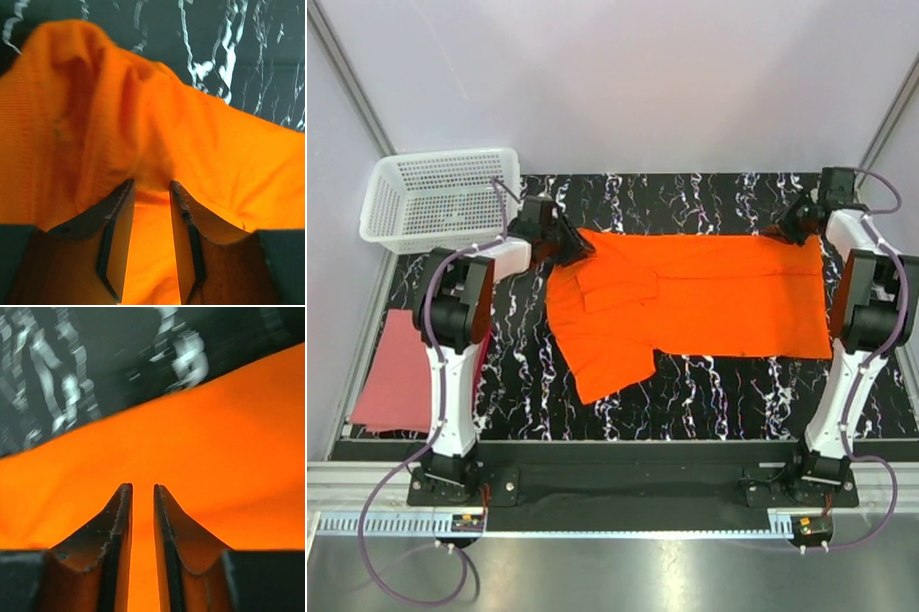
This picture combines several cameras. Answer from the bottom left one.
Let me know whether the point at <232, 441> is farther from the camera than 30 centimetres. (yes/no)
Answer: no
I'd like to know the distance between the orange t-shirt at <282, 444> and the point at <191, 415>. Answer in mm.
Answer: My estimate is 53 millimetres.
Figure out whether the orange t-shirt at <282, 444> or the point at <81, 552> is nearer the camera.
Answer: The point at <81, 552> is closer to the camera.
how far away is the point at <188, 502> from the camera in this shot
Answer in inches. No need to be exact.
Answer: I'd estimate 9 inches.
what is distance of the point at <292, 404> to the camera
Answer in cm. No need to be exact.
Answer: 16 centimetres or so.
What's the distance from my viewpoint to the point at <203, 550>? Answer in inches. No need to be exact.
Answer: It's about 3 inches away.
